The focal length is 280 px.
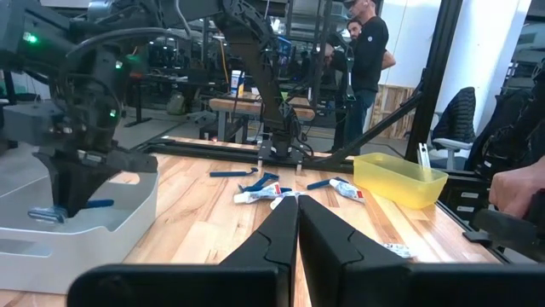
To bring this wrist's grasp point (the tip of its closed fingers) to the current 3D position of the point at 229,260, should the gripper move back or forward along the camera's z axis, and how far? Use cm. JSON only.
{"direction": "back", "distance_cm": 5.0}

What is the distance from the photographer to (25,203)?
344mm

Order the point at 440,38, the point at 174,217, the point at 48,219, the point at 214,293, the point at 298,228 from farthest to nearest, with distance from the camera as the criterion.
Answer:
the point at 440,38
the point at 174,217
the point at 48,219
the point at 298,228
the point at 214,293

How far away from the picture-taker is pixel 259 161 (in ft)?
2.51

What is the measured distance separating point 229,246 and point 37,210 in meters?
0.24

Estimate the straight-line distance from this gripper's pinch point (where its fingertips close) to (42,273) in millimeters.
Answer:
320

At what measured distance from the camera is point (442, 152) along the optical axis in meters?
2.08

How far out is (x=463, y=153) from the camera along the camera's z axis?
2081 millimetres

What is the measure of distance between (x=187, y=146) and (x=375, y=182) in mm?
541

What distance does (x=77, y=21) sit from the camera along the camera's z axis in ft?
1.01

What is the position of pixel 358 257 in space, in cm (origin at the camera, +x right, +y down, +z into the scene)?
(1.8, 2.2, 6.0)

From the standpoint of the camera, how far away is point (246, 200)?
53.8cm

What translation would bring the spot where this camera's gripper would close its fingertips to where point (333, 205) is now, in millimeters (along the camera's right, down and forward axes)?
(112, 82, 463)

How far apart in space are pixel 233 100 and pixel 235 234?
5.734 ft

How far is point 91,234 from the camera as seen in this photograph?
0.28 meters

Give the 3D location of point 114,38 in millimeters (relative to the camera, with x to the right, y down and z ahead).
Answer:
(-186, -137, 318)

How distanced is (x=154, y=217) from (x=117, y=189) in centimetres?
8.0

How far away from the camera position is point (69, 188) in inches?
12.99

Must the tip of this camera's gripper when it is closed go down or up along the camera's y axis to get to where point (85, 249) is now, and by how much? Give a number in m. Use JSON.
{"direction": "down", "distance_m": 0.076}

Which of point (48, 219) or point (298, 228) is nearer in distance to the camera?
point (298, 228)

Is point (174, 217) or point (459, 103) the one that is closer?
point (174, 217)

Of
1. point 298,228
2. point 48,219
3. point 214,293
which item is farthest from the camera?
point 48,219

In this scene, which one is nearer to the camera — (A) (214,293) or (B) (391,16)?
(A) (214,293)

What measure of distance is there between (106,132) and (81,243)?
0.13 metres

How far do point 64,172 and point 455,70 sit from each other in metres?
3.97

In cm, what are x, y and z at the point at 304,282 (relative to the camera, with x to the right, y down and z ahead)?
(3.8, 16.2, 35.3)

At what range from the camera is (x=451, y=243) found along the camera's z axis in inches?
18.85
